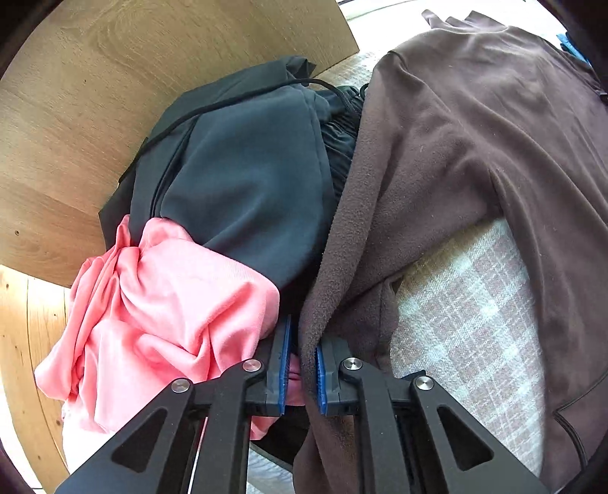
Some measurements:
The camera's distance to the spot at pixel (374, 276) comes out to 12.4 centimeters.
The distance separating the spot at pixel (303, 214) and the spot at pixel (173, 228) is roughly 8.0 centimeters.
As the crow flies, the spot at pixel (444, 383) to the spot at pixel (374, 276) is 11.6 centimeters.
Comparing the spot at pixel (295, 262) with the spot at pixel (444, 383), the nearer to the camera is the spot at pixel (295, 262).
